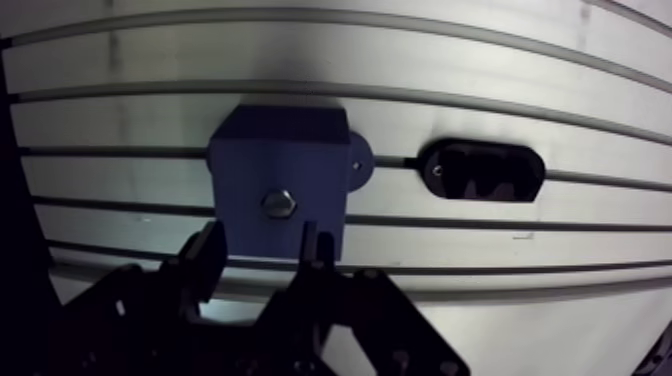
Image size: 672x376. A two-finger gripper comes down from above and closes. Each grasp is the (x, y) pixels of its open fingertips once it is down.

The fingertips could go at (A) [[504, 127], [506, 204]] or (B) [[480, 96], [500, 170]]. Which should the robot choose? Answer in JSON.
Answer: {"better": "A", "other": "finger_hits_object"}

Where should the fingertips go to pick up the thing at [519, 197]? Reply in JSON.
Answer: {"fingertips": [[486, 134], [486, 201]]}

